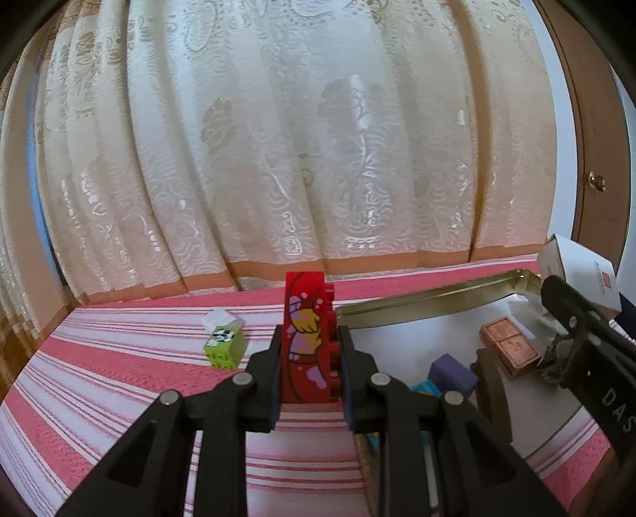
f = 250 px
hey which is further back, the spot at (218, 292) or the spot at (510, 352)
spot at (218, 292)
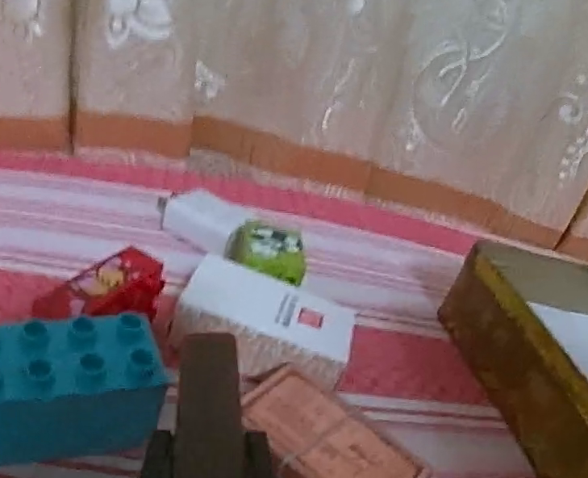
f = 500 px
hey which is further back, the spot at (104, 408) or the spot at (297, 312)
spot at (297, 312)
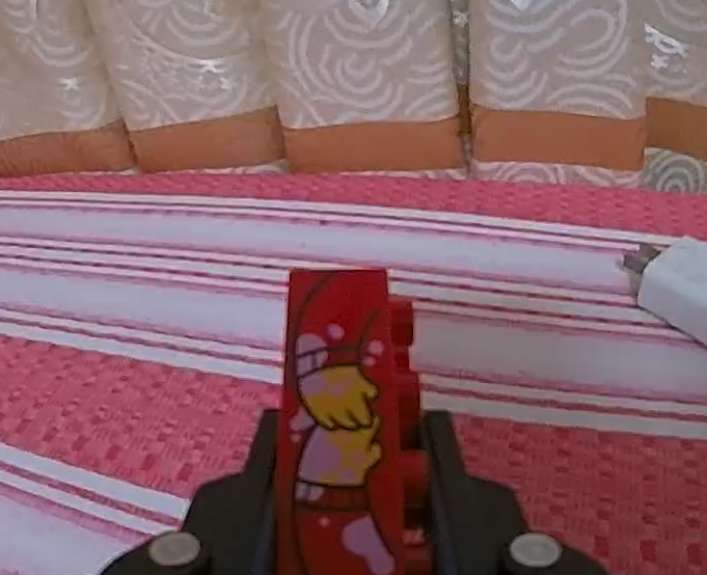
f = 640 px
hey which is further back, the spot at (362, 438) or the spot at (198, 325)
spot at (198, 325)
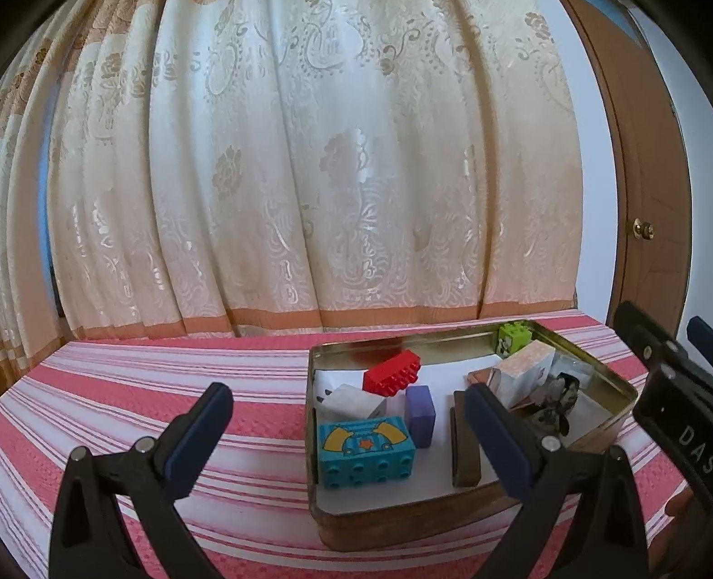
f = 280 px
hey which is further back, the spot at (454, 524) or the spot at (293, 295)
spot at (293, 295)
